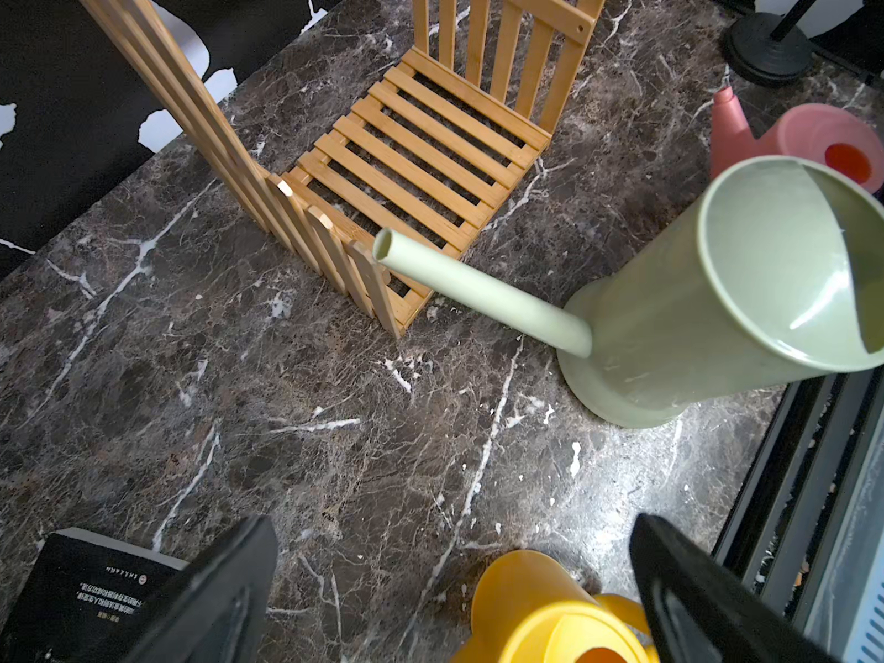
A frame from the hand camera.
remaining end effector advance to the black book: 118 millimetres
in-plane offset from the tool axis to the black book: 290 millimetres to the left; 224 millimetres down
